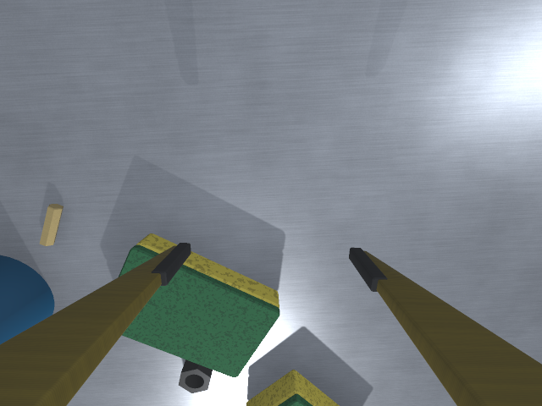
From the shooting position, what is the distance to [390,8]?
12.9cm

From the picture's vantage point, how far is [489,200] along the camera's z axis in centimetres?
16.4

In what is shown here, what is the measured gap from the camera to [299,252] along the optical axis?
0.566 ft

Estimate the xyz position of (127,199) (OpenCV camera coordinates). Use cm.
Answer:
(-10.3, -0.3, 15.8)

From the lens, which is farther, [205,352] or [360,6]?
[205,352]

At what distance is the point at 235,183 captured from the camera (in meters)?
0.156

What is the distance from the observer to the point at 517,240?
17.4 centimetres

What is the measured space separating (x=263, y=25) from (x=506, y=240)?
9.32 inches

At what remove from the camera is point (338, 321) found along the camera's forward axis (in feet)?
0.631

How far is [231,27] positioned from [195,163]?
85 millimetres

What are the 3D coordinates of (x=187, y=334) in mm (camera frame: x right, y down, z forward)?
(-61, 96, 161)

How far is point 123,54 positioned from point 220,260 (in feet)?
0.488

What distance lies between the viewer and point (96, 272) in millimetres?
174

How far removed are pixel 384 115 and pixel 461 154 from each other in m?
0.063

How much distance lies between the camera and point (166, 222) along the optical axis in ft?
0.535

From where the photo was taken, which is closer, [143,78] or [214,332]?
[143,78]

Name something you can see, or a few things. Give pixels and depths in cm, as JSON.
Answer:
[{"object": "nut", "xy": [195, 381], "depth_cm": 19.8}, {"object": "sponge", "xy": [203, 311], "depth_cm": 15.6}]
